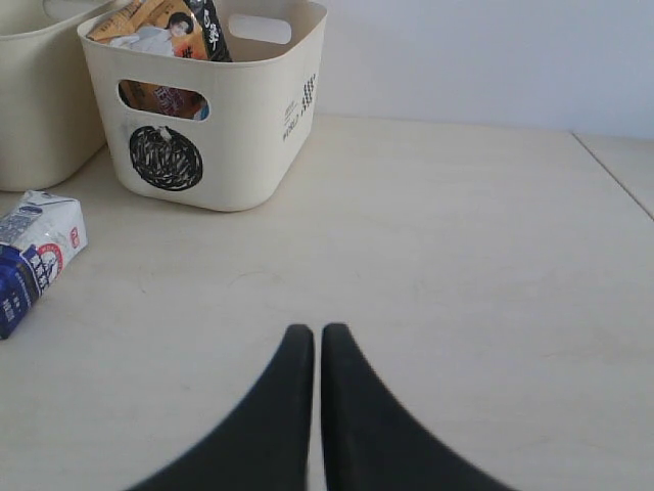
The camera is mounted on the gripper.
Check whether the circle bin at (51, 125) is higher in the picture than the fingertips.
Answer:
Yes.
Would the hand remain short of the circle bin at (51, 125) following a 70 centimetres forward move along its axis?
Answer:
No
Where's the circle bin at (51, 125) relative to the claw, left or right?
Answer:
Hmm, left.
